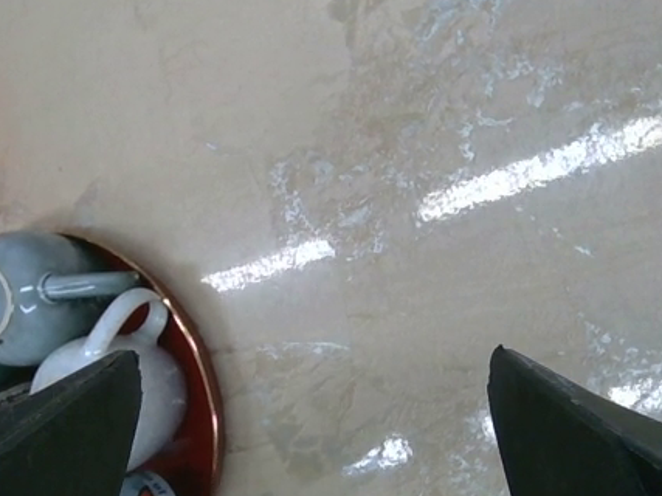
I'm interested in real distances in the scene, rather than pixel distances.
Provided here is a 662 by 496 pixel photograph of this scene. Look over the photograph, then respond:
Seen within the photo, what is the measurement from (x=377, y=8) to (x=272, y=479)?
0.328 metres

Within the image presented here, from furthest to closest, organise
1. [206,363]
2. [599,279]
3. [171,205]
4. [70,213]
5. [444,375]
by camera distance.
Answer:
1. [70,213]
2. [171,205]
3. [206,363]
4. [444,375]
5. [599,279]

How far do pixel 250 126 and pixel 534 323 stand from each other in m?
0.230

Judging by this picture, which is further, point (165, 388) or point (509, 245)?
point (165, 388)

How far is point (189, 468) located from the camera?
0.438m

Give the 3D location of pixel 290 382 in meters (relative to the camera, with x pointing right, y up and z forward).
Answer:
(-0.028, -0.094, 0.421)

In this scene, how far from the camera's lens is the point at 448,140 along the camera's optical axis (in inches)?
15.20

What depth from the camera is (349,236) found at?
0.407 m

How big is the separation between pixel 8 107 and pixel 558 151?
1.417 feet

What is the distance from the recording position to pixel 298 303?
1.377 ft

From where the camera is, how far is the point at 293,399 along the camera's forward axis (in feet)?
1.381

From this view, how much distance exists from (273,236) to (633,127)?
231 millimetres

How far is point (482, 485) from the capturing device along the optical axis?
377mm

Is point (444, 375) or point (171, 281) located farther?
point (171, 281)

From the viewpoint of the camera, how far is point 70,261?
42.2 cm

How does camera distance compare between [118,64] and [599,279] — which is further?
[118,64]

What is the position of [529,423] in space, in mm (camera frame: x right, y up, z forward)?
(39, -35, 119)

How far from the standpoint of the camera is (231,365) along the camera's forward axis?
437 millimetres

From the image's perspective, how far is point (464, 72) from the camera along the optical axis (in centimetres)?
38.3

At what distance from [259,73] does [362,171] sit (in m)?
0.102

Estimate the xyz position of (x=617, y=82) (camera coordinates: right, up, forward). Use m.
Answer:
(0.163, 0.093, 0.354)

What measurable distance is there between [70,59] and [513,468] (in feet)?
1.563

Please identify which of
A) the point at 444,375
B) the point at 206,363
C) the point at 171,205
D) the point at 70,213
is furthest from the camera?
the point at 70,213
